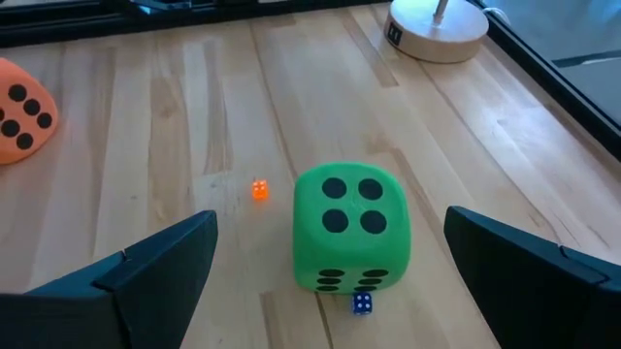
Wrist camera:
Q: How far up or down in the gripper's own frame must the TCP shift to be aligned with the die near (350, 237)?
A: down 0.053 metres
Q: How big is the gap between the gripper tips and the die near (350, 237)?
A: 0.094 metres
